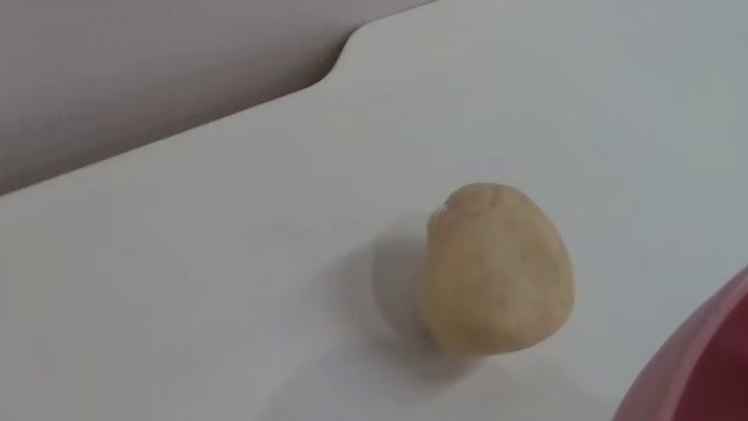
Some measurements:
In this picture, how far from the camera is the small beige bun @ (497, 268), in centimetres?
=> 34.1 centimetres
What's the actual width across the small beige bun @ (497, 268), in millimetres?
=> 54 millimetres
